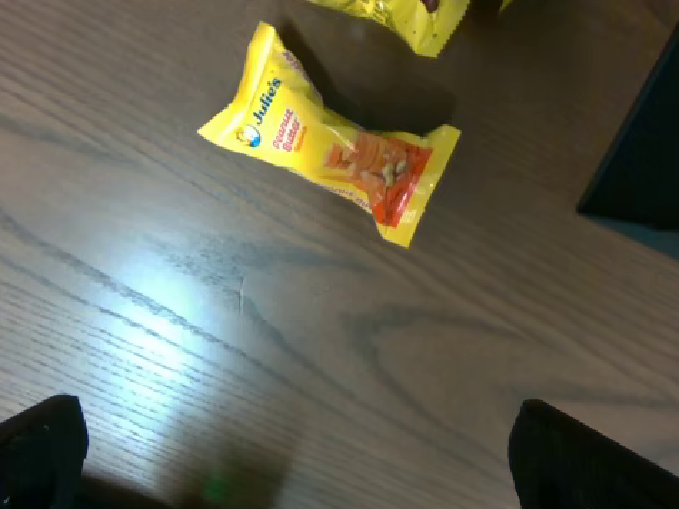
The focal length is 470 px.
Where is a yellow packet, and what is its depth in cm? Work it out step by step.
Pixel: (379, 169)
Edge pixels: (241, 84), (432, 190)
Apparent span = sqrt((432 - 241)^2 + (190 - 84)^2) = 218 px
Physical span ≈ 10.9 cm
Depth = focal length * physical span / apparent span = 470 * 10.9 / 218 = 23.5 cm
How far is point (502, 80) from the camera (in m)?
0.25
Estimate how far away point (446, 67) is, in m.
0.25
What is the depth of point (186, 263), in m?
0.27
